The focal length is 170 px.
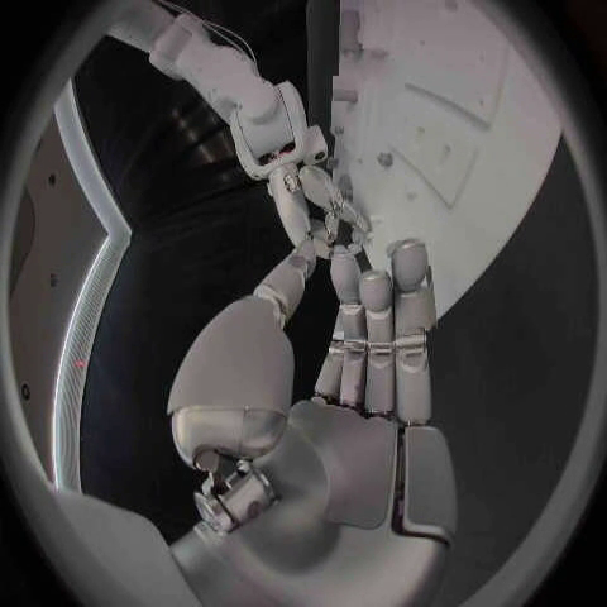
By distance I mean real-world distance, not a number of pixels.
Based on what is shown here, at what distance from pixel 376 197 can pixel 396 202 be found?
54 mm

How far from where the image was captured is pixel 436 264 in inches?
5.99

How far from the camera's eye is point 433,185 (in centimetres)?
12.7

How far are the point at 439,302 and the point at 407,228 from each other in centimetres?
8.4

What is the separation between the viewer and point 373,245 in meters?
0.287

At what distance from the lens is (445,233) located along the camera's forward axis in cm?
13.1

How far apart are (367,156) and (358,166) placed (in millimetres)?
40

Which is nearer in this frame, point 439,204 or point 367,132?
point 439,204

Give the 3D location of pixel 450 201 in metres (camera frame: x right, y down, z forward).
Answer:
(0.130, -0.072, 0.111)

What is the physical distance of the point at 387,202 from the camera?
218mm

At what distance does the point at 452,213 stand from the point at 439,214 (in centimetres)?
1.6

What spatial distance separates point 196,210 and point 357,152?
1.755 m

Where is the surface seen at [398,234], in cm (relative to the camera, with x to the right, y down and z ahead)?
(12.7, -7.4, 20.9)

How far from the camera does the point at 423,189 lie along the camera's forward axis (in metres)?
0.145

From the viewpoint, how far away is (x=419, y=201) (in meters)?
0.156

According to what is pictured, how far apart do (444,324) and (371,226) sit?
0.182 metres

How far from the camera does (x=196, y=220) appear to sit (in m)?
1.318

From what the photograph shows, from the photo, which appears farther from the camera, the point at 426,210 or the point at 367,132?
the point at 367,132

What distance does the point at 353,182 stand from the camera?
309 millimetres

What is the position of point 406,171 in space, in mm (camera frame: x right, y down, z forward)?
(119, -125, 161)
